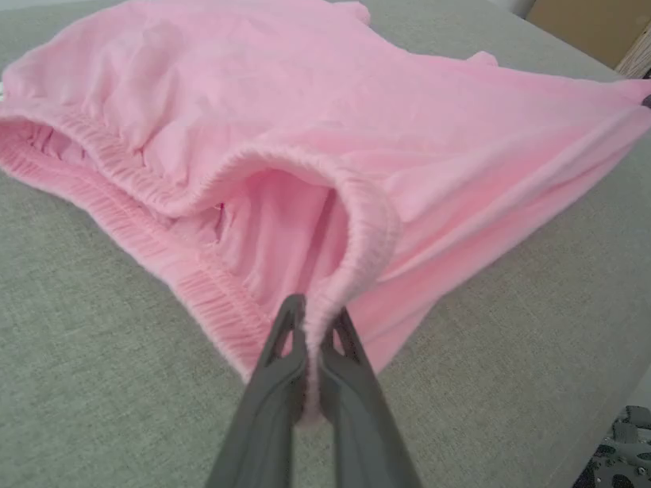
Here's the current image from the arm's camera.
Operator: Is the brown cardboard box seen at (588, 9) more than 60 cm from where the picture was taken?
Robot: yes
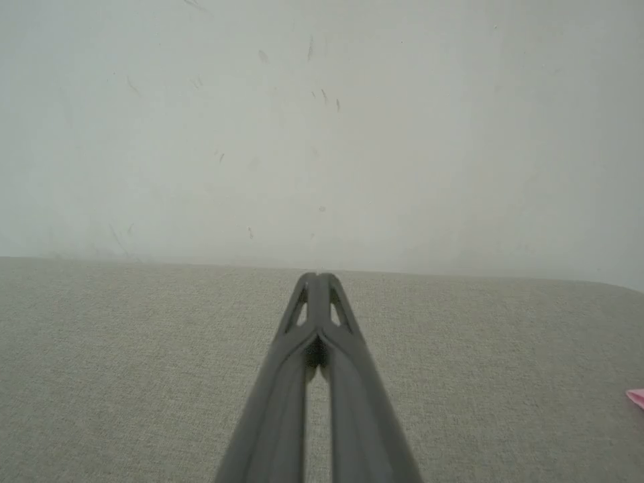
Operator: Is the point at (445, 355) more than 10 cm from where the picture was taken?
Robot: yes
